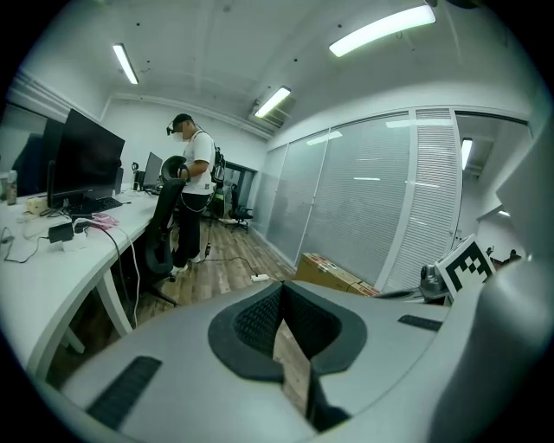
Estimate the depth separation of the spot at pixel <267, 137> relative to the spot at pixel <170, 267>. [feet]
~9.0 feet
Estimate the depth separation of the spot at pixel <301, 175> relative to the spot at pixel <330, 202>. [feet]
~1.8 feet
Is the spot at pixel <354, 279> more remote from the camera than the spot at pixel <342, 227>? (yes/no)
no
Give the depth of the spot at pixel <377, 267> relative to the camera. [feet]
~3.5 feet
